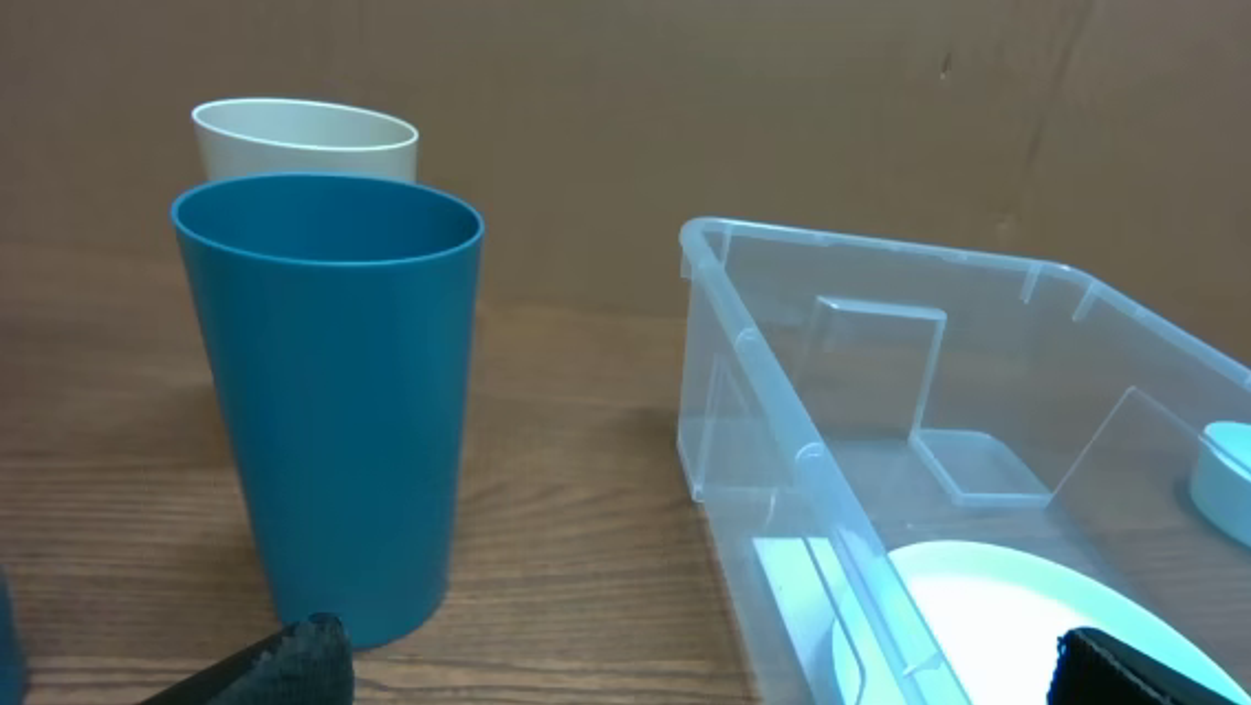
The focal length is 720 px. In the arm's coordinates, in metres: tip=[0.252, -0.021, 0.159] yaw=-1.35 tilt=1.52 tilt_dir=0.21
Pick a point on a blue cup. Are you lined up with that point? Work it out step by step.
Blue cup: at (368, 417)
Spot straight below the gripper: below the image
Gap right in the image ≈ -0.097 m
Gap up in the image ≈ 0.128 m
Image right, in the arm's axes = (cos(yaw), sin(yaw)) = (cos(-1.35), sin(-1.35)) = (0.219, -0.976)
Image up, in the arm's axes = (-sin(yaw), cos(yaw)) = (0.976, 0.219)
Move = gap right × image right + gap up × image up = -0.097 × (0.219, -0.976) + 0.128 × (0.976, 0.219) = (0.104, 0.123) m
New position = tip + move = (0.252, -0.021) + (0.104, 0.123) = (0.356, 0.102) m
Length of the move = √(0.104² + 0.123²) = 0.161 m
Lined up (within 0.02 m)? 0.161 ≥ 0.02, so no
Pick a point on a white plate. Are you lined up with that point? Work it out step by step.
White plate: at (1001, 602)
Spot straight below the gripper: below the image
Gap right in the image ≈ 0.172 m
Gap up in the image ≈ 0.186 m
Image right, in the arm's axes = (cos(yaw), sin(yaw)) = (cos(-1.35), sin(-1.35)) = (0.219, -0.976)
Image up, in the arm's axes = (-sin(yaw), cos(yaw)) = (0.976, 0.219)
Move = gap right × image right + gap up × image up = 0.172 × (0.219, -0.976) + 0.186 × (0.976, 0.219) = (0.219, -0.127) m
New position = tip + move = (0.252, -0.021) + (0.219, -0.127) = (0.471, -0.148) m
Length of the move = √(0.219² + (-0.127)²) = 0.253 m
Lined up (within 0.02 m)? 0.253 ≥ 0.02, so no
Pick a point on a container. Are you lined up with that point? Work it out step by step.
Container: at (941, 397)
Spot straight below the gripper: below the image
Gap right in the image ≈ 0.191 m
Gap up in the image ≈ 0.371 m
Image right, in the arm's axes = (cos(yaw), sin(yaw)) = (cos(-1.35), sin(-1.35)) = (0.219, -0.976)
Image up, in the arm's axes = (-sin(yaw), cos(yaw)) = (0.976, 0.219)
Move = gap right × image right + gap up × image up = 0.191 × (0.219, -0.976) + 0.371 × (0.976, 0.219) = (0.404, -0.105) m
New position = tip + move = (0.252, -0.021) + (0.404, -0.105) = (0.656, -0.126) m
Length of the move = √(0.404² + (-0.105)²) = 0.417 m
Lined up (within 0.02 m)? 0.417 ≥ 0.02, so no
